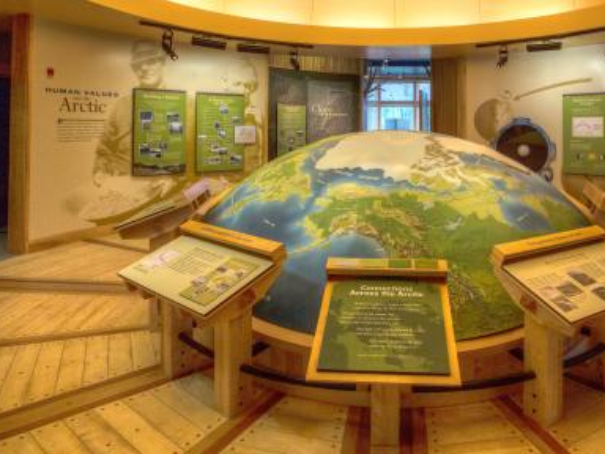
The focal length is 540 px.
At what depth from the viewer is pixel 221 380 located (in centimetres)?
274

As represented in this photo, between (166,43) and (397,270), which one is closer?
(397,270)

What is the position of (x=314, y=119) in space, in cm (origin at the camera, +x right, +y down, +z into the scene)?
(25, -205, 1032)

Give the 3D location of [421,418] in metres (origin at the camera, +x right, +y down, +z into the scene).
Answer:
(0.59, 0.94, 2.59)

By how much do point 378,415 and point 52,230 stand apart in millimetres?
6184

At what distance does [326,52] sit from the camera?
8.96 meters

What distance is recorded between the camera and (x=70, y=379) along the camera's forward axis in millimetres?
3332

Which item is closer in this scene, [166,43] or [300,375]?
[300,375]

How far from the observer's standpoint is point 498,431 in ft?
7.93

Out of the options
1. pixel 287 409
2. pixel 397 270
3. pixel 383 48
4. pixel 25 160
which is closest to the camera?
pixel 397 270

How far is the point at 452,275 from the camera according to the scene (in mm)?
2931

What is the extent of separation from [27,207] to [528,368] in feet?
20.9

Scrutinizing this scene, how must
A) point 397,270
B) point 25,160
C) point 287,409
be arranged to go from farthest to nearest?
1. point 25,160
2. point 287,409
3. point 397,270

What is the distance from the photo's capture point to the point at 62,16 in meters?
6.91

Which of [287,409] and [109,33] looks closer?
[287,409]

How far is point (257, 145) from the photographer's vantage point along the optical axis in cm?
965

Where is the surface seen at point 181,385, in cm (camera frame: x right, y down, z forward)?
(-66, 88, 313)

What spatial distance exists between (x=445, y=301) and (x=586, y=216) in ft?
7.14

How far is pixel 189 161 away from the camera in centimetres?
883

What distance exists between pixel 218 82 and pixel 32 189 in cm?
328

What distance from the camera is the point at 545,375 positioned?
239 centimetres

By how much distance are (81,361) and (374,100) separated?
12.4 meters

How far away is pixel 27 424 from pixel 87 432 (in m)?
0.33
